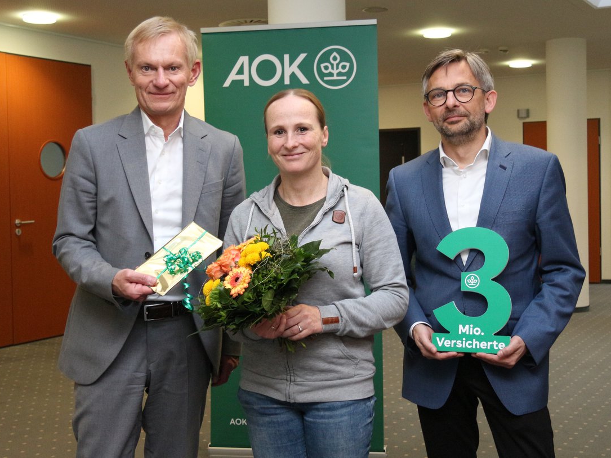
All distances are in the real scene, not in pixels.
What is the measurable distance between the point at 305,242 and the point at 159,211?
1.55ft

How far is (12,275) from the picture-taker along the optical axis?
6.82 meters

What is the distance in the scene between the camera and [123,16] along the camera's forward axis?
6.35 metres

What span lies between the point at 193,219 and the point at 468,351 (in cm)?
88

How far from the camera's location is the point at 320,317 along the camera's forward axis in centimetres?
183

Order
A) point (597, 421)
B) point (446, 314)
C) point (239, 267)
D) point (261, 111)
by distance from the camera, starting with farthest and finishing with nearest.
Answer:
point (597, 421) → point (261, 111) → point (446, 314) → point (239, 267)

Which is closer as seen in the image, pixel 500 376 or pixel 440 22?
pixel 500 376

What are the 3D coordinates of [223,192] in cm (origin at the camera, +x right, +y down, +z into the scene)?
(-26, -12, 229)

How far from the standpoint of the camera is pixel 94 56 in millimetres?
7525

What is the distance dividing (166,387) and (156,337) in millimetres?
162

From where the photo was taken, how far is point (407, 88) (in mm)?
11431

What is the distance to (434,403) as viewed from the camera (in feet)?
7.14

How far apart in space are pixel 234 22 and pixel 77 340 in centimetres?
515

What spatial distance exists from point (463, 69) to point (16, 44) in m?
5.83

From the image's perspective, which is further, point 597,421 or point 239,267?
point 597,421

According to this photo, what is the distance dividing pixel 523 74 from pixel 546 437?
9389 millimetres

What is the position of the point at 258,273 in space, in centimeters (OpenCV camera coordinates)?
(-11, 11, 172)

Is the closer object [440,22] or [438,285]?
[438,285]

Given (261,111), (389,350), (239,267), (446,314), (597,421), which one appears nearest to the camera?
(239,267)

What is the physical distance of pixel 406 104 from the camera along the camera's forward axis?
37.5 feet

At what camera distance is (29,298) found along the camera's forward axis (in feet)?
22.9

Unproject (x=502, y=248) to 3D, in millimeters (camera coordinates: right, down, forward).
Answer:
(555, 56, 2031)

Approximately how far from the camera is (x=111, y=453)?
2.07 metres
